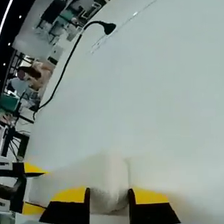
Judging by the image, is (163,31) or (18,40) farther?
(18,40)

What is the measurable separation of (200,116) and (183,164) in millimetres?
41

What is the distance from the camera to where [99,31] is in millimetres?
467

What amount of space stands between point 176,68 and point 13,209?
0.308m

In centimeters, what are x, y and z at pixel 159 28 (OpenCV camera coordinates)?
(7.6, -13.5, 20.7)

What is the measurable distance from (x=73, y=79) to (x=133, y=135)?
1.030ft

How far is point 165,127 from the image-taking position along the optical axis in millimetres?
131

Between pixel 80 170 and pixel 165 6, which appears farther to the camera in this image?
pixel 165 6

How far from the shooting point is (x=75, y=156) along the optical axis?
225 millimetres

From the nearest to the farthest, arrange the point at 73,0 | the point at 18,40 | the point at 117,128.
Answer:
1. the point at 117,128
2. the point at 73,0
3. the point at 18,40

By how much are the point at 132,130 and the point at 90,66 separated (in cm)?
25.0

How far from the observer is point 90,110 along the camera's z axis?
251 mm

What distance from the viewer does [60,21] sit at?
3401 mm

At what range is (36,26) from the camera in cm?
501.6

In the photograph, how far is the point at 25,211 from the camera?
0.175 metres

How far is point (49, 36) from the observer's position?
5410 millimetres

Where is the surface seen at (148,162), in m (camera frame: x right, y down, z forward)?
(0.033, 0.045, 0.126)
